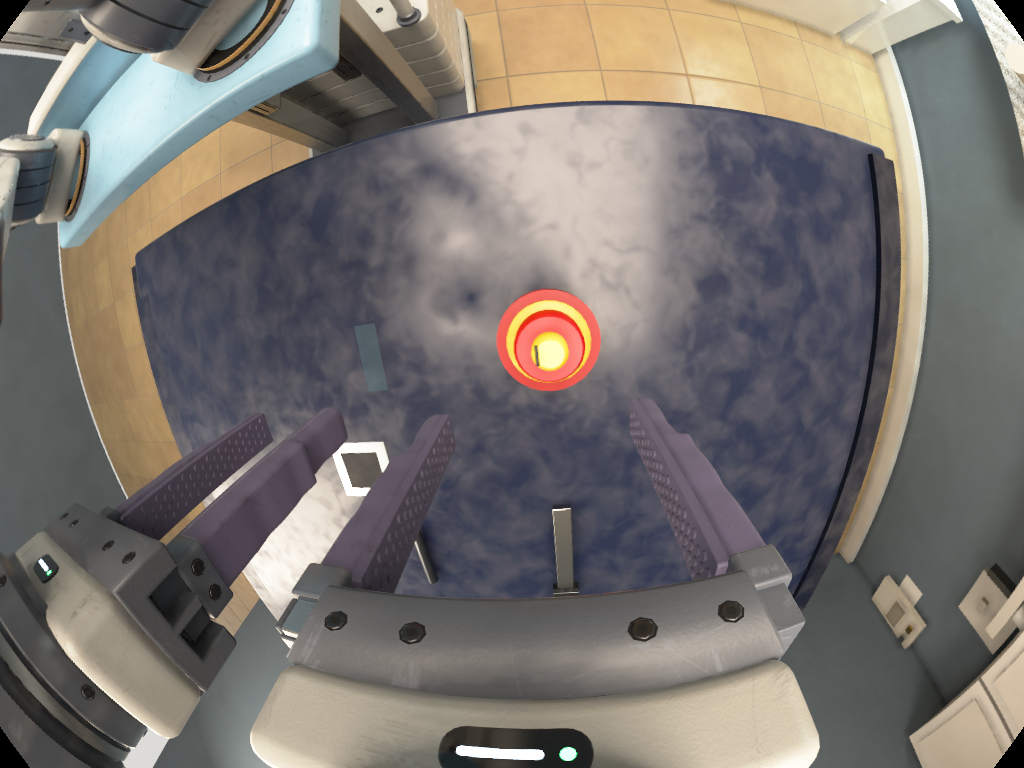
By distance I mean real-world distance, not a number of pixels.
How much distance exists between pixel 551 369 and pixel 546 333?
0.031 m

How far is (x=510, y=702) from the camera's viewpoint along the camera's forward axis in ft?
0.123

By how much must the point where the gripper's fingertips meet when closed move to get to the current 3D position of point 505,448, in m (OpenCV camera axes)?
(-0.020, 0.053, 0.239)

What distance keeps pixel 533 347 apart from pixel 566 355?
0.028m

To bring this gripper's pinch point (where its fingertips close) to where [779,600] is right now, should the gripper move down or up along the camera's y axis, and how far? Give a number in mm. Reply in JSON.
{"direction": "down", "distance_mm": 25}

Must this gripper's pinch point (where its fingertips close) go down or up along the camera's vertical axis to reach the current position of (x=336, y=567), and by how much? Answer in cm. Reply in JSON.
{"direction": "down", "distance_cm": 2.6}

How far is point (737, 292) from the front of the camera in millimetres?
329

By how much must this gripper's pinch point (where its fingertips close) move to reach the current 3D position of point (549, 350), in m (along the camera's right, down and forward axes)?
(0.018, -0.046, 0.138)

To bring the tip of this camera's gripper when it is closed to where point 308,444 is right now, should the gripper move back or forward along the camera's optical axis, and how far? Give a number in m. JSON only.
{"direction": "back", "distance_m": 0.035}

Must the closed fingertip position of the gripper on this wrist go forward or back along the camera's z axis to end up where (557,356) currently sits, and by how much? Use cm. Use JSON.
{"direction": "forward", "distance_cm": 13.9}

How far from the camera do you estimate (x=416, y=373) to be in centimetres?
38.5

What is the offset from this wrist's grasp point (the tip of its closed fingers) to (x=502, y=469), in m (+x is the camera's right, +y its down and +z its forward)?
(-0.024, 0.079, 0.249)

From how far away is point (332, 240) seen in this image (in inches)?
13.46

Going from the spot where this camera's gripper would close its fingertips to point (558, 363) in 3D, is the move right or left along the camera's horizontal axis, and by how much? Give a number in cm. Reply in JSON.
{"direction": "right", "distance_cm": 2.6}

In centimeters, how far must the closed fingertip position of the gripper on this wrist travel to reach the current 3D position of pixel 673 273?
25.3

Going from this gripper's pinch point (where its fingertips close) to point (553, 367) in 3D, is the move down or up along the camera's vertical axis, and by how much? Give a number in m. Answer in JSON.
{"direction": "up", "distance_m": 0.032}

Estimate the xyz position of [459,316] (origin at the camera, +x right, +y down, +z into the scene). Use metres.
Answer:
(-0.052, -0.067, 0.361)

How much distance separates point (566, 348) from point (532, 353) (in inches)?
1.13

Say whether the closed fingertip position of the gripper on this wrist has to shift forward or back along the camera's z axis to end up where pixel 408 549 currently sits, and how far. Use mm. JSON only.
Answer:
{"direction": "back", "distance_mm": 62}

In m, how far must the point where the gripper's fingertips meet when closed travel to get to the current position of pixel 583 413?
0.228
